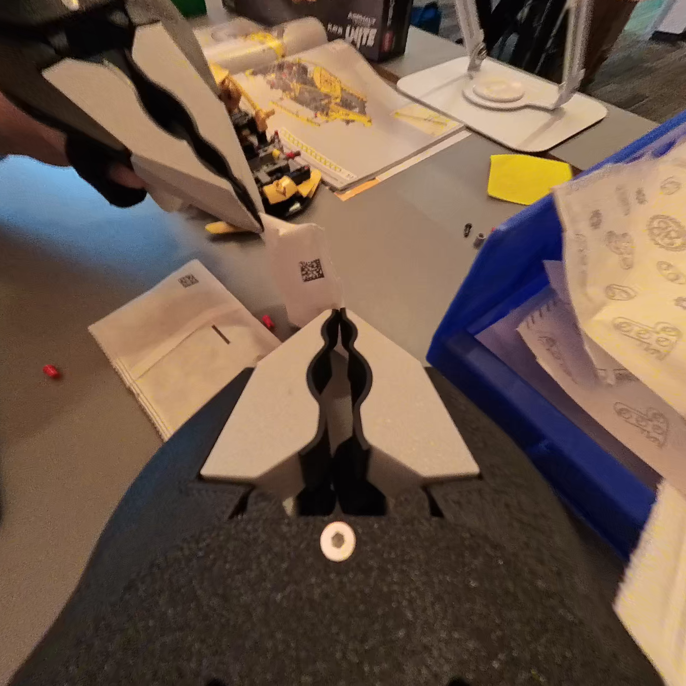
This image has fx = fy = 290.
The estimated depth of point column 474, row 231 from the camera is 10 inches.
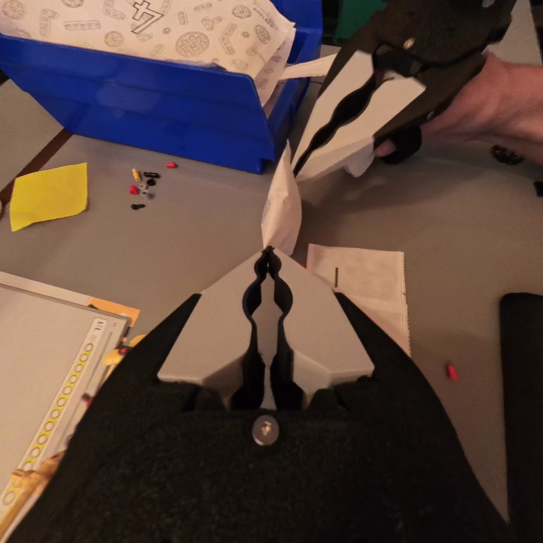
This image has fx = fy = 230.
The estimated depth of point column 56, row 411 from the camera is 7 inches.
